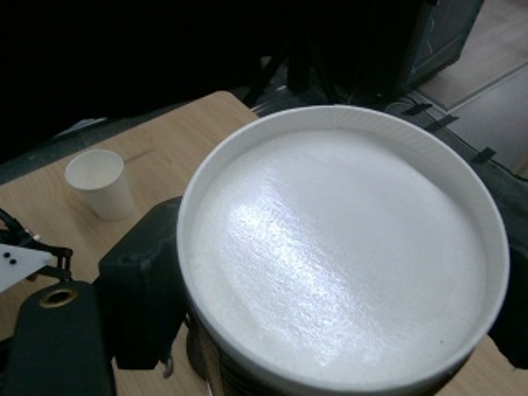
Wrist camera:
For a two-finger grasp, how wide is the cup? Tell me briefly.
That'd be about 6.8cm.
